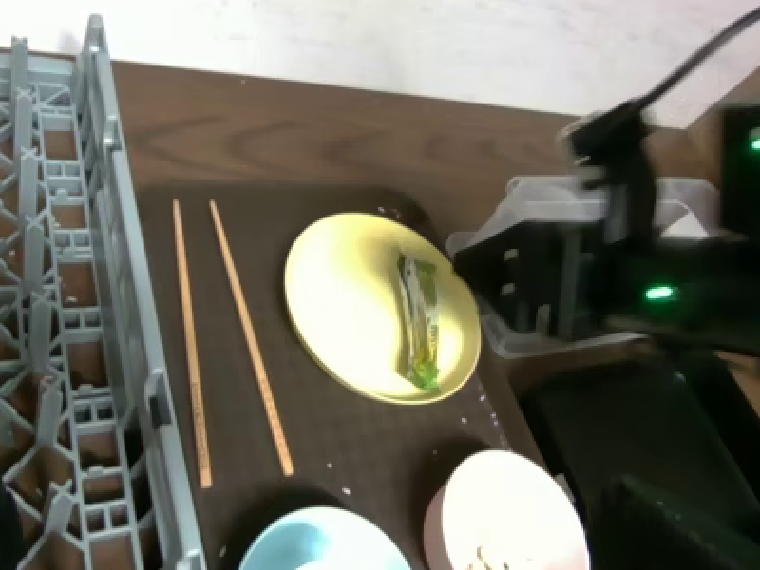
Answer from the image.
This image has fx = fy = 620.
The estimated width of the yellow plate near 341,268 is 185 mm.
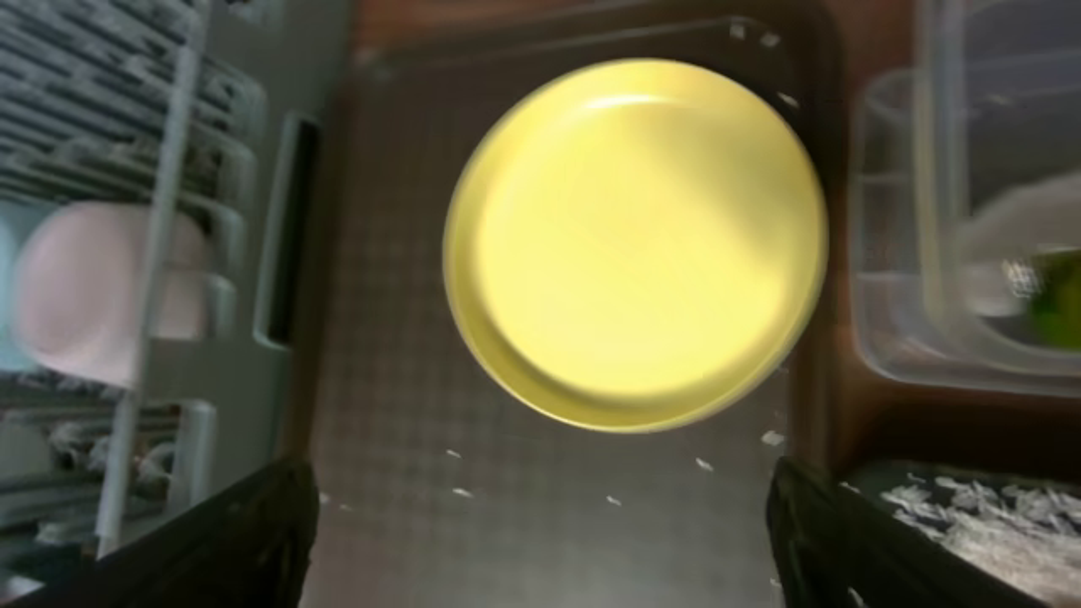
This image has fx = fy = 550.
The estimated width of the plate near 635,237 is 187 mm.
